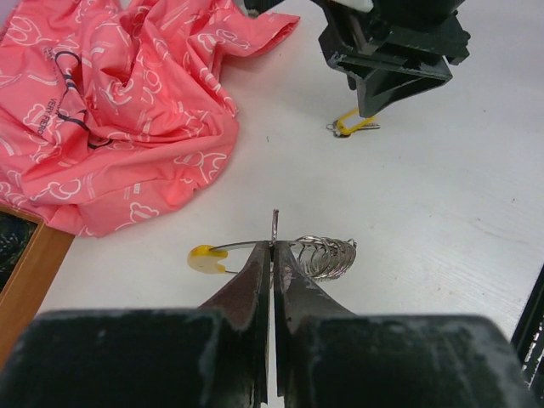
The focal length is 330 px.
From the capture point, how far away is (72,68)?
41.1 centimetres

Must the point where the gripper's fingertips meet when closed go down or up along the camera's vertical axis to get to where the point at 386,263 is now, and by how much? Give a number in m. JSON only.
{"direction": "down", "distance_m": 0.041}

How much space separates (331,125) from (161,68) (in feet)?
0.687

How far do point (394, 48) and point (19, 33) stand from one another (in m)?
0.546

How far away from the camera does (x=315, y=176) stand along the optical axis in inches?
14.58

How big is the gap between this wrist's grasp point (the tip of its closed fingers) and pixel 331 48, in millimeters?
113

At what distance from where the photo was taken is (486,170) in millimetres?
340

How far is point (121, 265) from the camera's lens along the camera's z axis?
14.78 inches

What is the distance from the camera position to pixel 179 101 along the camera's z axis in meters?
0.379

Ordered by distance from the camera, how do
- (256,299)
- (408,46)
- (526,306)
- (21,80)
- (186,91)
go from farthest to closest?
(21,80) → (186,91) → (526,306) → (408,46) → (256,299)

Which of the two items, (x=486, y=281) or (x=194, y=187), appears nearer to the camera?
(x=486, y=281)

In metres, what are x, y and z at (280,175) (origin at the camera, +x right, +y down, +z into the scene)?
(0.003, -0.032, 0.378)

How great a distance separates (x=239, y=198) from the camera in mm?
377

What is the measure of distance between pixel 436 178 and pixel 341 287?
0.500 ft

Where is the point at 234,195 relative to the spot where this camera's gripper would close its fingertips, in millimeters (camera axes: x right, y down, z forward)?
(-47, -28, 231)

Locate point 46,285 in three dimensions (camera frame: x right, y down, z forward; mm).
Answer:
(-265, 94, 376)

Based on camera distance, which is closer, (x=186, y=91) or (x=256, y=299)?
(x=256, y=299)

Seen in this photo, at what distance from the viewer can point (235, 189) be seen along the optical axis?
382mm

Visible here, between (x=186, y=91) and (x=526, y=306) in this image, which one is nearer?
(x=526, y=306)

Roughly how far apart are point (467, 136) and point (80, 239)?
1.506ft

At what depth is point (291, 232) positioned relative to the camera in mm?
354

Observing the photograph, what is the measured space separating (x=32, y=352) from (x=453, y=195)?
36.9 cm

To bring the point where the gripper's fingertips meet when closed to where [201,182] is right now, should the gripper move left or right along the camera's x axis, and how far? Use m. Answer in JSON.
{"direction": "left", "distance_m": 0.082}

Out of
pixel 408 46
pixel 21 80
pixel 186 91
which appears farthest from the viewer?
pixel 21 80

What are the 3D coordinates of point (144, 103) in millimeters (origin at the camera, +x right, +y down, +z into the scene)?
(-144, -109, 359)

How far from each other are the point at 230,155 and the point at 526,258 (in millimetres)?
322

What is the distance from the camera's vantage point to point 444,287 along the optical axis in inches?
12.23
